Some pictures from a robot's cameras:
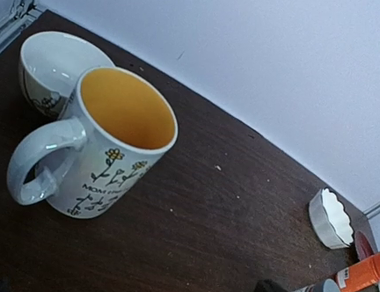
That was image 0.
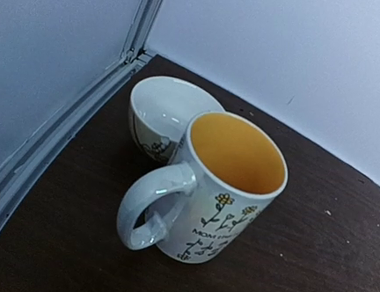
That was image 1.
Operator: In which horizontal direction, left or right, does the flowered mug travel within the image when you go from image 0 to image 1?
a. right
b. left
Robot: a
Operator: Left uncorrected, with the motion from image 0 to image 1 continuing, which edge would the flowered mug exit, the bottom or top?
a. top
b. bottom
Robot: b
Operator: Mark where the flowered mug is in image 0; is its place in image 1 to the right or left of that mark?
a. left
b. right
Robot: b
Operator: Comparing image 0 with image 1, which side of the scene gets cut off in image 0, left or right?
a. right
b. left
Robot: b
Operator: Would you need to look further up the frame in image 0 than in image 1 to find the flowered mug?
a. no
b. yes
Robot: b
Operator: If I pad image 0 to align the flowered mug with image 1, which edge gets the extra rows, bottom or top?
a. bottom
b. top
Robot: b
